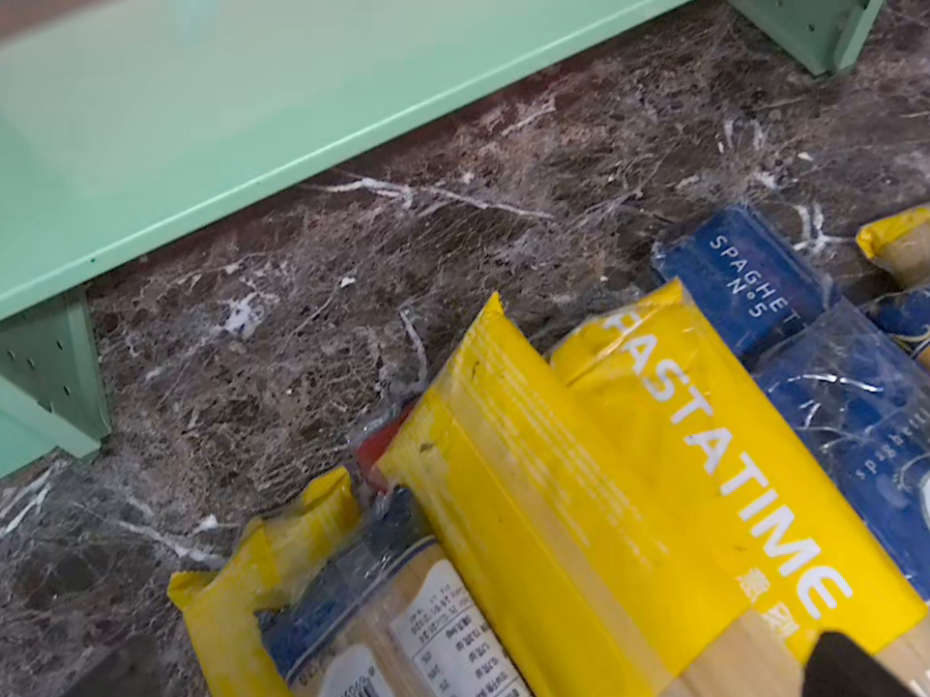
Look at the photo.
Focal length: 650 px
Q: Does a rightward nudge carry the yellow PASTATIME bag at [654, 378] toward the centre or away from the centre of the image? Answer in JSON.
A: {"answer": "away from the centre"}
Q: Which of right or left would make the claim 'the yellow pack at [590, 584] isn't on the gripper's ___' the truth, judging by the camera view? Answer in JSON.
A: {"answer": "left"}
